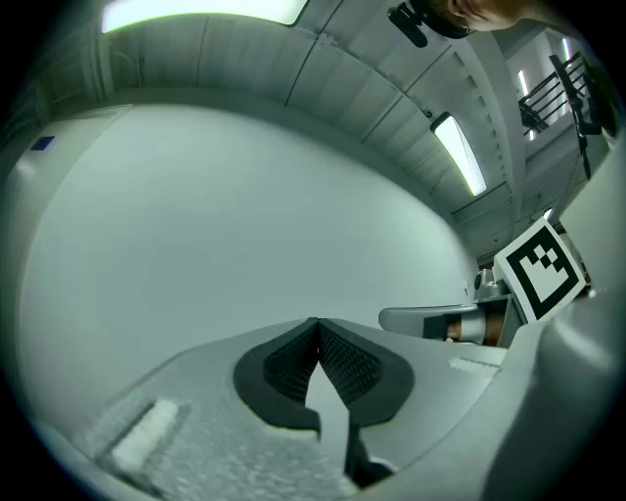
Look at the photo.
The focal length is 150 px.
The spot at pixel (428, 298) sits 71.0 centimetres from the camera.
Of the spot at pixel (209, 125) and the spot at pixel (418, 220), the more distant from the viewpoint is the spot at pixel (418, 220).
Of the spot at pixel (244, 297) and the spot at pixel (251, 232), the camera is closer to the spot at pixel (244, 297).
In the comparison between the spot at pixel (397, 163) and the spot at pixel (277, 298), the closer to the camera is the spot at pixel (277, 298).
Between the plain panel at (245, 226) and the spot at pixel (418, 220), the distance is 117.2 centimetres.
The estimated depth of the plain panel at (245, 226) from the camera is 39.8 centimetres.
